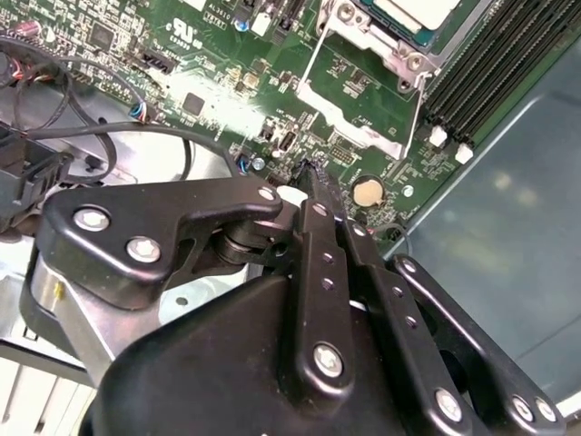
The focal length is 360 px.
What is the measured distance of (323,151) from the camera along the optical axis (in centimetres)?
23.0

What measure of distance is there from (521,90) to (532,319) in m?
0.134

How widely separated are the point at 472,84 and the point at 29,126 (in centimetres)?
26.9

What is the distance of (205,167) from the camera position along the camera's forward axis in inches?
9.89

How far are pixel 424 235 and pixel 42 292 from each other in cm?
21.5

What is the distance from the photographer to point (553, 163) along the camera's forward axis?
6.80 inches

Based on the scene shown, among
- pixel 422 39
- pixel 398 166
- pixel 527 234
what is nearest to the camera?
pixel 527 234

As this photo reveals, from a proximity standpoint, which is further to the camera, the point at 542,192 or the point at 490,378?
the point at 542,192

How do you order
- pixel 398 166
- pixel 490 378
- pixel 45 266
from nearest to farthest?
pixel 45 266 → pixel 490 378 → pixel 398 166

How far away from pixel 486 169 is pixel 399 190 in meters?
0.053

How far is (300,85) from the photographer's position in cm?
20.9

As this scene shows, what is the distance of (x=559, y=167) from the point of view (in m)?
0.169

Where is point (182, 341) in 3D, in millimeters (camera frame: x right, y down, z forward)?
(-19, 22, 63)

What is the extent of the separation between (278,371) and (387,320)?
33 millimetres

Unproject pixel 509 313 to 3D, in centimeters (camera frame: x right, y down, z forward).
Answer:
(9.7, 4.4, 15.7)

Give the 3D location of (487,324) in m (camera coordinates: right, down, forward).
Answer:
(0.091, 0.051, 0.165)

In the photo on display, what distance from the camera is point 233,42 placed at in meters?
0.198

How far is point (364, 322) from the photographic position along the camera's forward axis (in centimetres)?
9.3

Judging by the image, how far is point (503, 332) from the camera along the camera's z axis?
155 millimetres

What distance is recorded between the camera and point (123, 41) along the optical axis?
0.198 m

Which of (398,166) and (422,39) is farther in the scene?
(398,166)

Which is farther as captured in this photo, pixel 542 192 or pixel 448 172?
pixel 448 172

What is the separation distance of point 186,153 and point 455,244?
0.576 feet
